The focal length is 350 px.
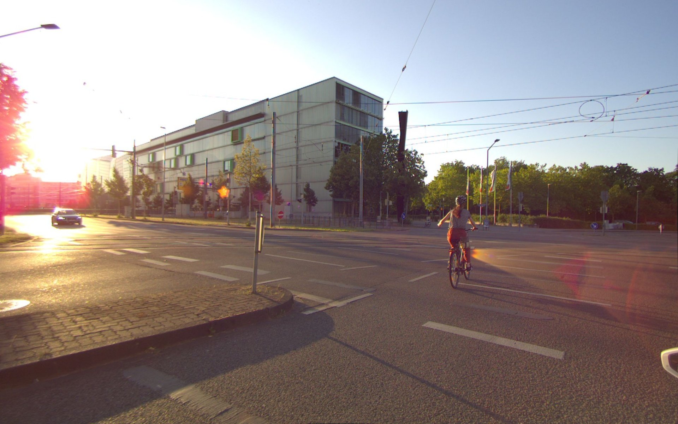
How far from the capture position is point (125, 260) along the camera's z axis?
8.44m

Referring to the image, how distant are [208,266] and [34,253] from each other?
5.71 metres

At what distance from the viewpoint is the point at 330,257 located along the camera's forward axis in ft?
30.4

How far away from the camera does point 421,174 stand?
47431mm

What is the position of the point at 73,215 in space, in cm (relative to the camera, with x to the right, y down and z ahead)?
(-2497, 9, 3245)

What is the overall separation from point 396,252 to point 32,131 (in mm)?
28447

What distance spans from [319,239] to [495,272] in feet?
23.4

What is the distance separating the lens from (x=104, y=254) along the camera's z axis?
365 inches

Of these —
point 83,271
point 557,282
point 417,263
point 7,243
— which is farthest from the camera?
point 7,243

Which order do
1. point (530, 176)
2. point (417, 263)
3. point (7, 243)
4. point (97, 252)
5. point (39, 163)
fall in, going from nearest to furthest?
point (417, 263), point (97, 252), point (7, 243), point (39, 163), point (530, 176)

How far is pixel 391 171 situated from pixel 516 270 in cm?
3971

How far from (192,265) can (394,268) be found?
455 cm

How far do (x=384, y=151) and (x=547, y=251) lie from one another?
2046 inches

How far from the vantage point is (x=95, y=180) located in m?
58.5

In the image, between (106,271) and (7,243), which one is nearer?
(106,271)

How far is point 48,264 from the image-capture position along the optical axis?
26.1 ft

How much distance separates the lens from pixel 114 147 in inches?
963

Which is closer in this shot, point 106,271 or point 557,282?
point 557,282

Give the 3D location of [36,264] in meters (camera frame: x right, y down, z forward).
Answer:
(-6.79, 1.08, 7.75)

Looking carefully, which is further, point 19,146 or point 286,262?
point 19,146

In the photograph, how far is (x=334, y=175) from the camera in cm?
5262

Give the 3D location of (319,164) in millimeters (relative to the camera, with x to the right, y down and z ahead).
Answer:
(-4324, -9337, 67940)

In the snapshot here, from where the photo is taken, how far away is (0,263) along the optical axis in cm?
786
